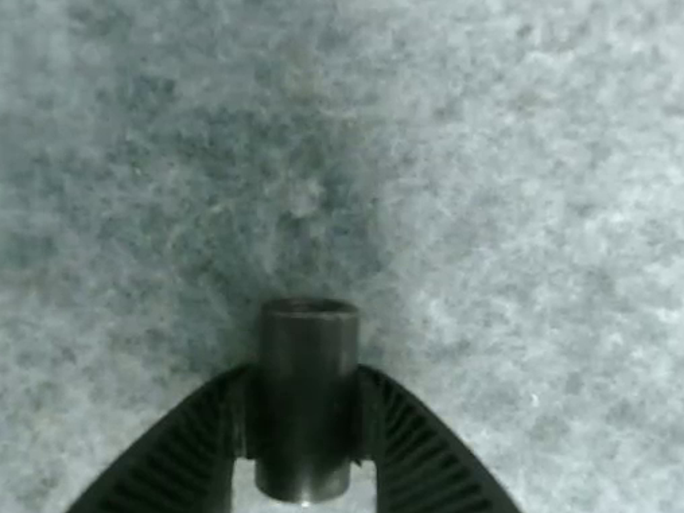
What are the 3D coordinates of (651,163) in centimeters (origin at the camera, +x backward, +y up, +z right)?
(-13.4, 2.0, 6.8)

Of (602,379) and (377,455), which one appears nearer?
(377,455)

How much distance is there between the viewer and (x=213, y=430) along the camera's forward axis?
0.10m

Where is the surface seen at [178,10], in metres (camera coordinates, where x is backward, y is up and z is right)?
(-0.123, 0.049, -0.033)

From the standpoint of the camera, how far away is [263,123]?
0.410 ft

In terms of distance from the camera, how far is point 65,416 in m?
0.12

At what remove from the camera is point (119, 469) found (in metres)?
0.09

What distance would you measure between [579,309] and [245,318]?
0.237ft

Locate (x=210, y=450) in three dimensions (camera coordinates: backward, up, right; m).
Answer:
(-0.098, -0.031, -0.021)

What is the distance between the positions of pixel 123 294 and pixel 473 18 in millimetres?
93

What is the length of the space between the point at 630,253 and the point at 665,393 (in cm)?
3.2

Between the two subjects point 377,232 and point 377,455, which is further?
point 377,232

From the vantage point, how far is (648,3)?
13.4cm

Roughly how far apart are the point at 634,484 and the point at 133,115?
133 mm

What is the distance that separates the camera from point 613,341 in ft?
0.44

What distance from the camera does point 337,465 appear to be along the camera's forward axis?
0.369 ft

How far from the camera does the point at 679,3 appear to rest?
0.441 ft

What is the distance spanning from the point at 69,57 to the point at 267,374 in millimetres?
74

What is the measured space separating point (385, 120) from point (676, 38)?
0.07m

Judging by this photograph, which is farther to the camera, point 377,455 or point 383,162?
point 383,162

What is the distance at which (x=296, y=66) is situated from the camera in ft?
0.41
